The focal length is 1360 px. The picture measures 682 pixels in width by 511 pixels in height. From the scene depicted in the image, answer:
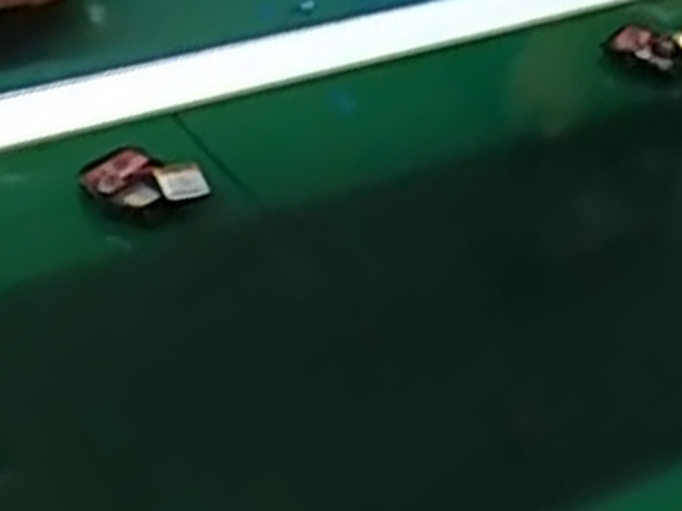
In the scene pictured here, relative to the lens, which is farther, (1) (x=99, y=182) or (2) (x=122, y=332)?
(2) (x=122, y=332)

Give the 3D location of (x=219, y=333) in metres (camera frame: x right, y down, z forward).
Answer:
(-0.082, 0.053, 0.918)

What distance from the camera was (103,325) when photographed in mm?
917

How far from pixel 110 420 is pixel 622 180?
2.668 feet

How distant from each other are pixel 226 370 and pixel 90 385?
91 mm

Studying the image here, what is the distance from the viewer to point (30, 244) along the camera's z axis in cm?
73.7

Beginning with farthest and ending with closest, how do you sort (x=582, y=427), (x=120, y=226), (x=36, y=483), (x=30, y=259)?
(x=582, y=427) > (x=36, y=483) > (x=30, y=259) > (x=120, y=226)

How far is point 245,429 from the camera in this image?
0.923m

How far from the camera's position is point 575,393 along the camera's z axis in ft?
7.644

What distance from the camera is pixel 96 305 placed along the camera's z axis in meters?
0.916

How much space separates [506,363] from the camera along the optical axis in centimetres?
243.1

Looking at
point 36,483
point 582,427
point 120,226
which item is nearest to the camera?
point 120,226

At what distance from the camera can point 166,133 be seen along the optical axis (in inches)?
25.97

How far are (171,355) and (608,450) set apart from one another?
58.45 inches

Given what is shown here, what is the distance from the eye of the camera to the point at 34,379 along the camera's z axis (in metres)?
0.913

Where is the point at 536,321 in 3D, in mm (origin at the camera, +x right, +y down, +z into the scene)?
(340, 115, 2354)

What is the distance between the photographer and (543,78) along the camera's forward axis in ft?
4.147

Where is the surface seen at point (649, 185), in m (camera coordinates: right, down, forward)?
(0.364, -0.082, 1.595)

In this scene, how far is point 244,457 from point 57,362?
14.1 cm

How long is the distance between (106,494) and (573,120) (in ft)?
2.024

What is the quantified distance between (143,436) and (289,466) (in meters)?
0.101

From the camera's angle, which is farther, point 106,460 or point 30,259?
point 106,460
